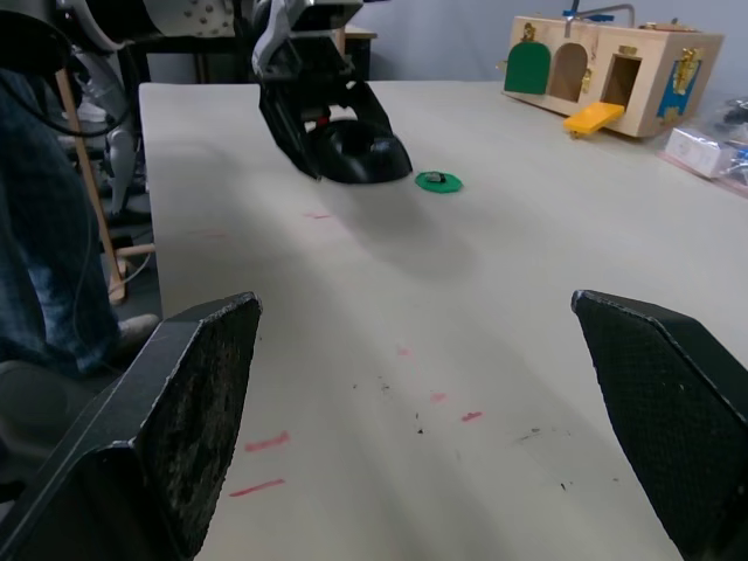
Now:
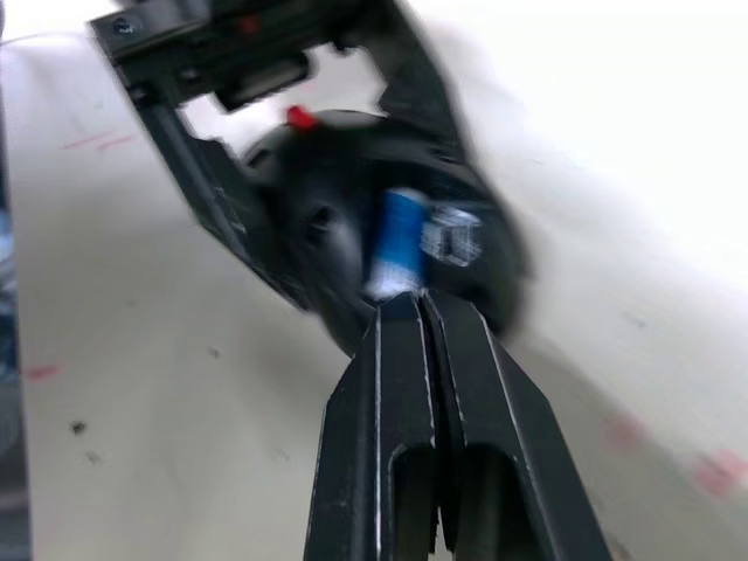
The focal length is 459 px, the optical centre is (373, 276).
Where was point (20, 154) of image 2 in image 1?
[164, 232]
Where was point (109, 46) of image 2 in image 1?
moved
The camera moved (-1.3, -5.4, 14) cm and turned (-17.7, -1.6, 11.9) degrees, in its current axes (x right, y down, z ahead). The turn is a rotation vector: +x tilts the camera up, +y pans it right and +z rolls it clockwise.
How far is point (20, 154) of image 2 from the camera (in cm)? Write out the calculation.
Same point in image 1: (164, 232)
Lens distortion: small
Without the rotation = (164, 232) rotated by (17.7, 1.6, -11.9) degrees = (146, 129)
Shift in x = 146 - 20 = 126 px
Pixels from centre = 146 - 373 = -227 px
Depth = (focal length · move right - pixels from centre · move ahead) / shift = (459 · (-1.3) - (-227) · 14) / 126 = (-596.7 - (-3178)) / 126 = 2581.3 / 126 = 20.5 cm
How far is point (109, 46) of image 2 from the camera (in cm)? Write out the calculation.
Same point in image 1: it moved, so can't triangulate
Estimated depth ≈ 11.0 cm
